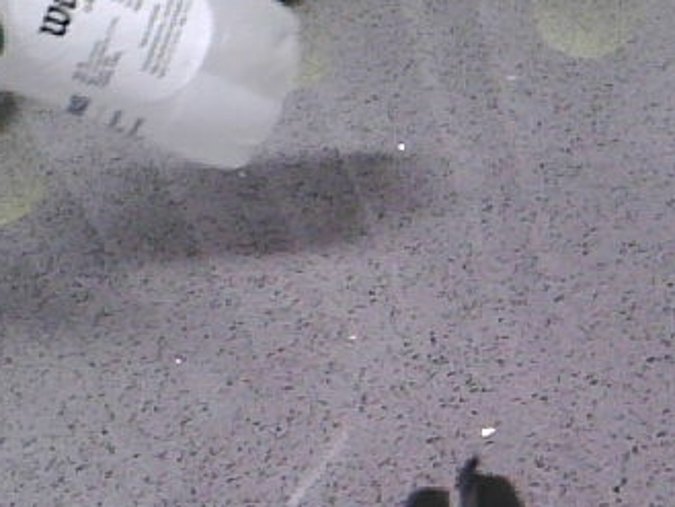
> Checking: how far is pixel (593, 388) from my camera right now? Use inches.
14.0
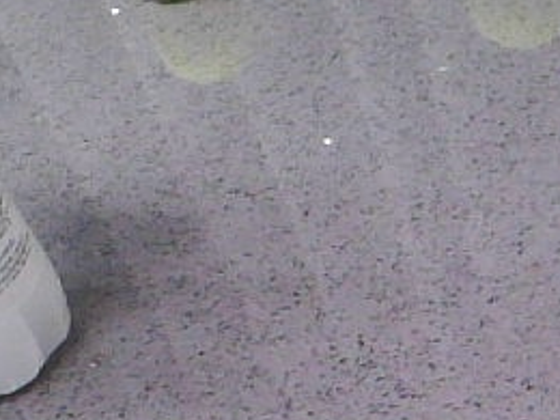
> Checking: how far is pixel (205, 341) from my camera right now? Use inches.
16.8
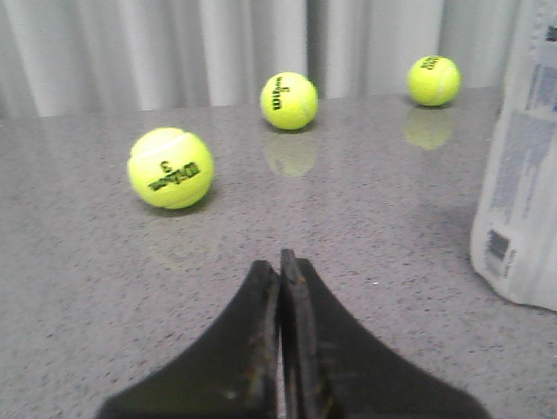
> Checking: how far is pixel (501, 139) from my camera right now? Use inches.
9.0
